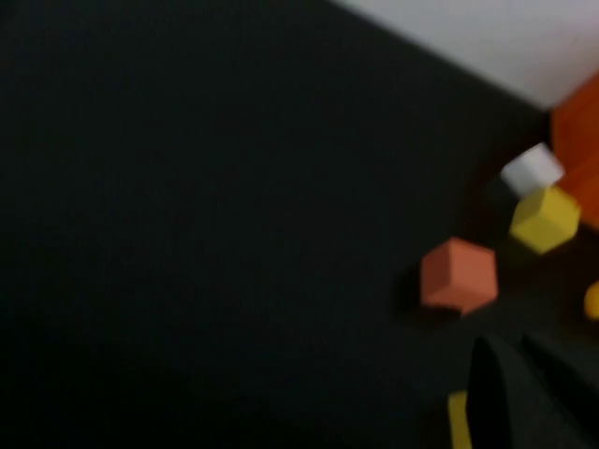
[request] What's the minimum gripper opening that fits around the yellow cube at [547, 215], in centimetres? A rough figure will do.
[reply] ~5 cm
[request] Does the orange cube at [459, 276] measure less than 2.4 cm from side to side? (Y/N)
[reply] N
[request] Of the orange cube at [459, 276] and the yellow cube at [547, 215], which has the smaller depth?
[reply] The orange cube
